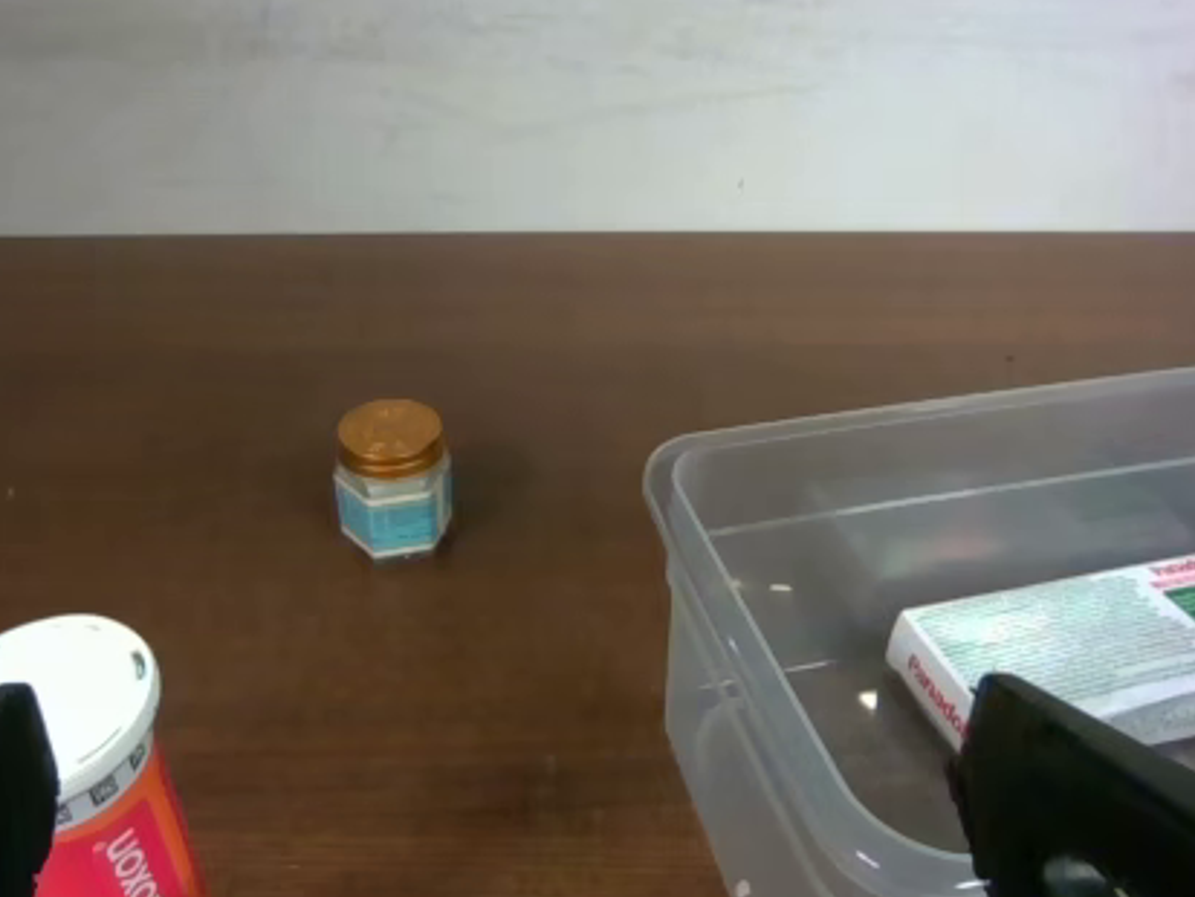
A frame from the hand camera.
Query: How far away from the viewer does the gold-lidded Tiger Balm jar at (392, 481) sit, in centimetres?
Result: 34.0 centimetres, roughly.
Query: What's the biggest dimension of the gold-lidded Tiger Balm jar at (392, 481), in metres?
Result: My estimate is 0.059 metres.
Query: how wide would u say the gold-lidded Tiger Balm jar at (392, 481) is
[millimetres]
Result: Approximately 41 millimetres.
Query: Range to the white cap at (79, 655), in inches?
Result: Somewhere near 6.4 inches.
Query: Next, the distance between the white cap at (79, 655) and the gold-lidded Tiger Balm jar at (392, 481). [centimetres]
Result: Estimated: 18.1 centimetres.
